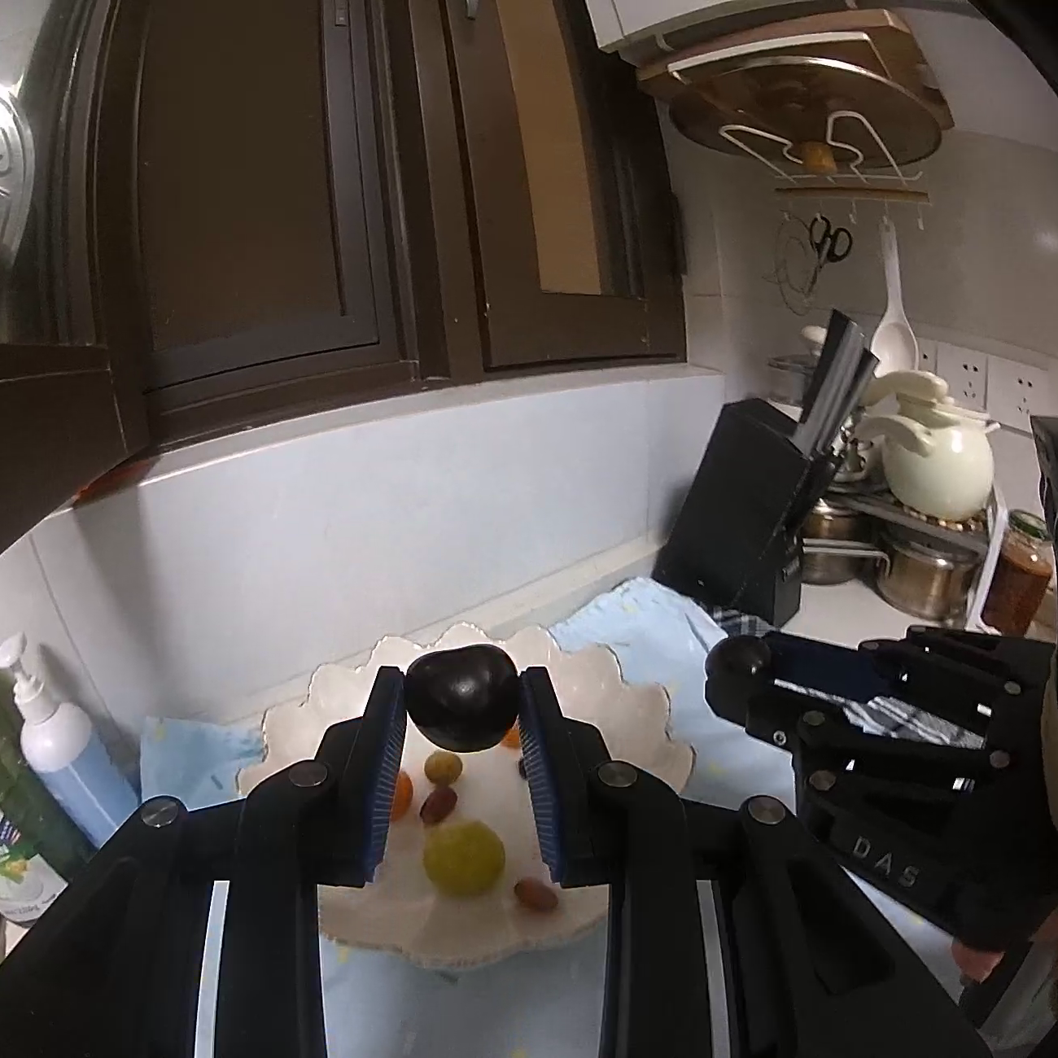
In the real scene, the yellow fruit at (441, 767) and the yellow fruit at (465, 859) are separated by 0.094 metres, point to point.
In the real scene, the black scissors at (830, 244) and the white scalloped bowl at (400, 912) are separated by 0.806 metres, point to point.
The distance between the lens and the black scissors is 0.415 metres.
